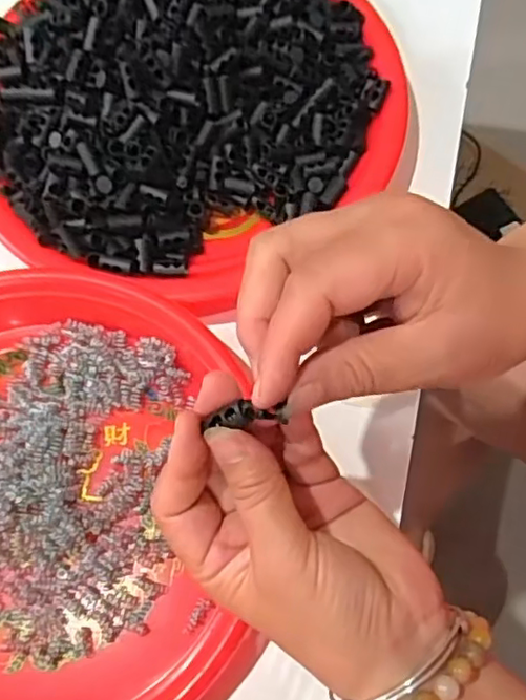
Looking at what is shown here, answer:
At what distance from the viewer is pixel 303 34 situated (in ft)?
1.379

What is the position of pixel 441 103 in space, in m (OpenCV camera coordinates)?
(0.114, -0.151, 0.440)

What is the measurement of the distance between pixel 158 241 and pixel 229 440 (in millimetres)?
198

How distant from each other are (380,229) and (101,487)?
8.22 inches

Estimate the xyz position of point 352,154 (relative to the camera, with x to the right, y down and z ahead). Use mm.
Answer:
(54, -110, 406)

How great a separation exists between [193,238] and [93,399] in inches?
4.37

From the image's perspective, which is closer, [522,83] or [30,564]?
[30,564]

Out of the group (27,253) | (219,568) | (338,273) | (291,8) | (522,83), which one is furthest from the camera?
(522,83)

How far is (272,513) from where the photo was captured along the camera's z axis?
0.218 metres

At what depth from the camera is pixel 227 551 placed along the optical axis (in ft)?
0.776

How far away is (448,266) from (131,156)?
9.19 inches

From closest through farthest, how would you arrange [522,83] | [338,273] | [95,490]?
[338,273], [95,490], [522,83]

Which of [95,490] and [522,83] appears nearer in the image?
[95,490]

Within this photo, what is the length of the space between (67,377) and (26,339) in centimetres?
3.8

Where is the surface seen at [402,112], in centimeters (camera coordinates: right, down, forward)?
(8.2, -13.2, 40.1)

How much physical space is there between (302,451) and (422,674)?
9.4 cm

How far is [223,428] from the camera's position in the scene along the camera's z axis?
0.725 feet

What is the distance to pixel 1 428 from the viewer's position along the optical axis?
1.167 ft

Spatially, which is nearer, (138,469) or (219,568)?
(219,568)

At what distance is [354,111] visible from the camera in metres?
0.406

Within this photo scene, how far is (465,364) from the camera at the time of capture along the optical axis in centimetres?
22.1

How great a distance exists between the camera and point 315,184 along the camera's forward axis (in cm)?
39.5

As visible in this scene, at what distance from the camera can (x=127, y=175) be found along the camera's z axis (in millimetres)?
392
